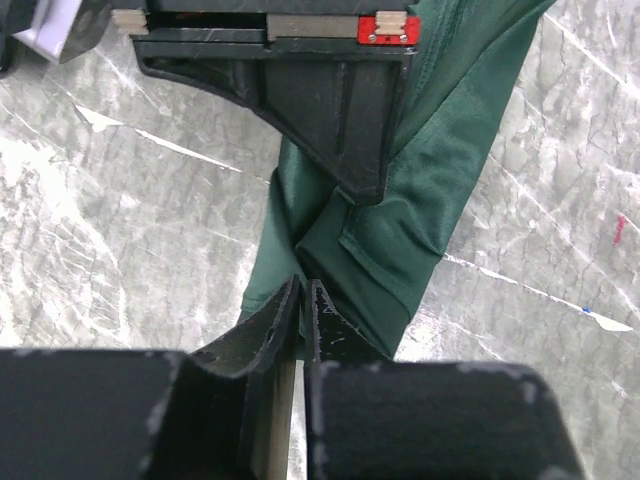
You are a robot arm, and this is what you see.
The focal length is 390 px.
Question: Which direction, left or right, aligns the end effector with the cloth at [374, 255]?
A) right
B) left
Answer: A

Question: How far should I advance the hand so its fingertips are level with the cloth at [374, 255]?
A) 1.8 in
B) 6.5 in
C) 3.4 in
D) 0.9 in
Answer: A

